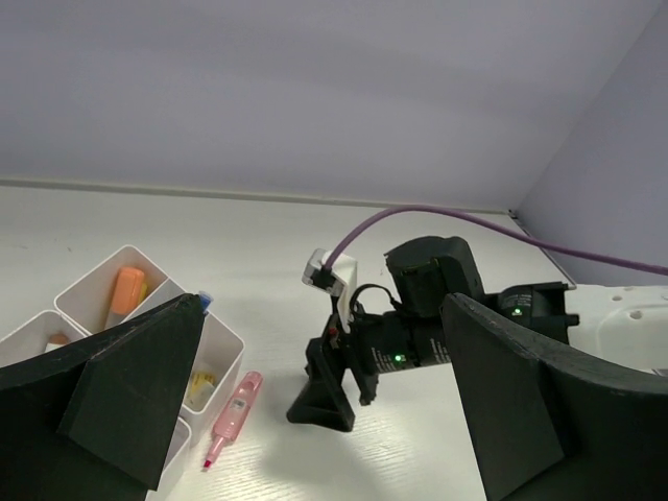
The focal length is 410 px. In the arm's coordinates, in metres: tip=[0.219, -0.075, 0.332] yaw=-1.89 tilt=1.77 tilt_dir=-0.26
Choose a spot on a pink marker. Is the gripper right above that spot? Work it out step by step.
Pink marker: at (231, 422)
Where the gripper would land: below the picture
Error right in the picture ~ -0.018 m
Error up in the picture ~ 0.114 m
Picture right, in the arm's axes = (cos(yaw), sin(yaw)) = (cos(-1.89), sin(-1.89)) = (-0.314, -0.949)
Picture up, in the arm's axes = (-sin(yaw), cos(yaw)) = (0.949, -0.314)
Move = error right * picture right + error up * picture up = -0.018 * (-0.314, -0.949) + 0.114 * (0.949, -0.314) = (0.114, -0.019) m
New position = tip + move = (0.219, -0.075) + (0.114, -0.019) = (0.333, -0.094) m
Length of the move = sqrt(0.114**2 + (-0.019)**2) = 0.116 m
Lined up (within 0.02 m)? 0.116 >= 0.02, so no
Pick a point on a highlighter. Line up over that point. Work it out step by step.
Highlighter: at (128, 286)
Where the gripper would land: below the picture
Error right in the picture ~ -0.136 m
Error up in the picture ~ 0.171 m
Picture right, in the arm's axes = (cos(yaw), sin(yaw)) = (cos(-1.89), sin(-1.89)) = (-0.314, -0.949)
Picture up, in the arm's axes = (-sin(yaw), cos(yaw)) = (0.949, -0.314)
Move = error right * picture right + error up * picture up = -0.136 * (-0.314, -0.949) + 0.171 * (0.949, -0.314) = (0.205, 0.075) m
New position = tip + move = (0.219, -0.075) + (0.205, 0.075) = (0.424, 0.000) m
Length of the move = sqrt(0.205**2 + 0.075**2) = 0.218 m
Already lined up (within 0.02 m)? 0.218 >= 0.02, so no
